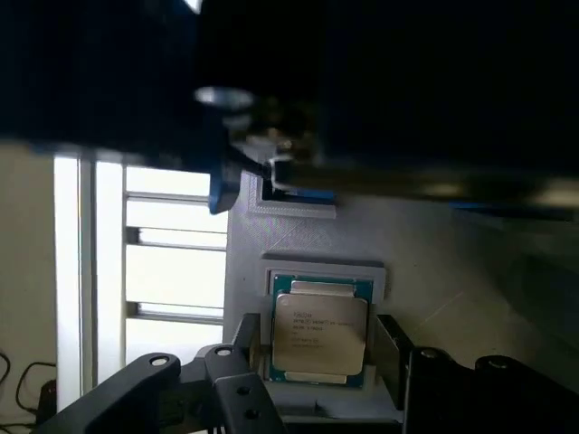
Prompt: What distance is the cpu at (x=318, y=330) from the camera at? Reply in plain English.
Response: From where the picture was taken, the cpu at (x=318, y=330) is about 6.3 inches away.

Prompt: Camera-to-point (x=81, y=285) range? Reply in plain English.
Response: Point (x=81, y=285) appears at a camera distance of 7.2 inches.

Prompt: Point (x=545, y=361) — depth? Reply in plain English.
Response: In camera coordinates, point (x=545, y=361) has a depth of 6.8 inches.

